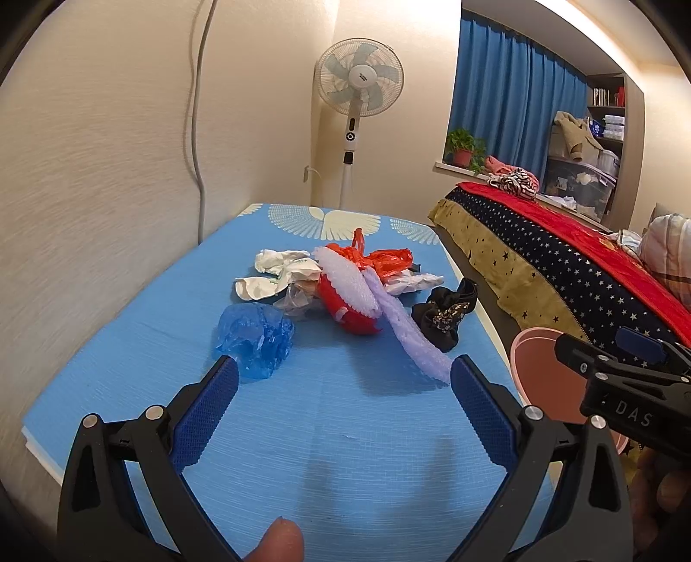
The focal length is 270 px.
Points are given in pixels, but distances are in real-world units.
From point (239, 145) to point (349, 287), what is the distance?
474 millimetres

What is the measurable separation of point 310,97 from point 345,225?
0.884m

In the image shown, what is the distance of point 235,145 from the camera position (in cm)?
48.7

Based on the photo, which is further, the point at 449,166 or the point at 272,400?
the point at 449,166

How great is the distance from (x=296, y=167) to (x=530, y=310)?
3.432 ft

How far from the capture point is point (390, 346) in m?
0.279

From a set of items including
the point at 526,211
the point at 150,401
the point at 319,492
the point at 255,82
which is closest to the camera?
the point at 319,492

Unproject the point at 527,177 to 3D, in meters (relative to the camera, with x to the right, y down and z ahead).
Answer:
(0.760, -0.441, 0.859)

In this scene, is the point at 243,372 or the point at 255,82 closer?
the point at 243,372

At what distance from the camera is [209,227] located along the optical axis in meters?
0.464

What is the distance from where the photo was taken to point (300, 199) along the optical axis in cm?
132.6

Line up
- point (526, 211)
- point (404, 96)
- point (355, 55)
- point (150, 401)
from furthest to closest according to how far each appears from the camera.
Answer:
point (404, 96), point (355, 55), point (526, 211), point (150, 401)

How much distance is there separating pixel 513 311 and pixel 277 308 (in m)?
0.581

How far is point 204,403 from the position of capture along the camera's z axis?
0.246 ft

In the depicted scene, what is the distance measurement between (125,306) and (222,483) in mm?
258

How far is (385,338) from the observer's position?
0.289m

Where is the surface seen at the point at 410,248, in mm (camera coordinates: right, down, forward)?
(129, -69, 522)

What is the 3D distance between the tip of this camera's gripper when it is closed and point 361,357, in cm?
13.6

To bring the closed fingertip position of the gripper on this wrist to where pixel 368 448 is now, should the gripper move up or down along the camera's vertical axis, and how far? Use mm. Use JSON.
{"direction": "down", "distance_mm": 90}

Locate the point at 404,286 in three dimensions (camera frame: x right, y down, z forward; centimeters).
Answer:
(7.5, 0.5, 33.8)

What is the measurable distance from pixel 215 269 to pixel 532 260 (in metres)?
0.665

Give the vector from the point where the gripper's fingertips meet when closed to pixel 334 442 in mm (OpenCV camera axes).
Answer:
(-9, 85, 43)

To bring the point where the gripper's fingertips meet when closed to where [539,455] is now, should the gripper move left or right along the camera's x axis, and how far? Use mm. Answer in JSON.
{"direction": "right", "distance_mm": 51}

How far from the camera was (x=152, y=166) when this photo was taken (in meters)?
0.260

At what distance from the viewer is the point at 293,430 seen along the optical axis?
0.585 ft

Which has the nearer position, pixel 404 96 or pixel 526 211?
pixel 526 211

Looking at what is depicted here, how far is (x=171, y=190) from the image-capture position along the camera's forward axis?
0.319 meters
